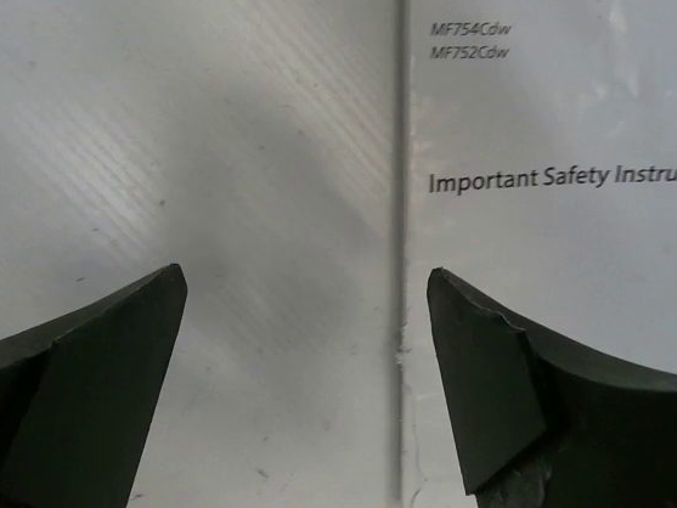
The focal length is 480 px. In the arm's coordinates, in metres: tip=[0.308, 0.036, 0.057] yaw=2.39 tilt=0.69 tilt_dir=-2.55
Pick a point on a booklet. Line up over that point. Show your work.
Booklet: at (543, 109)
Spot straight below the gripper: (289, 244)
Gap right in the image: about 0.099 m
Gap up in the image: about 0.054 m
Image right, in the arm's axes = (cos(yaw), sin(yaw)) = (cos(2.39), sin(2.39)) = (-0.731, 0.683)
Image up, in the arm's axes = (-sin(yaw), cos(yaw)) = (-0.683, -0.731)
Move = gap right * image right + gap up * image up = 0.099 * (-0.731, 0.683) + 0.054 * (-0.683, -0.731) = (-0.109, 0.028) m
Goal = tip + move = (0.308, 0.036) + (-0.109, 0.028) = (0.199, 0.064) m
Length of the move = sqrt((-0.109)^2 + 0.028^2) = 0.113 m
Lined up already (within 0.02 m)? 0.113 >= 0.02, so no
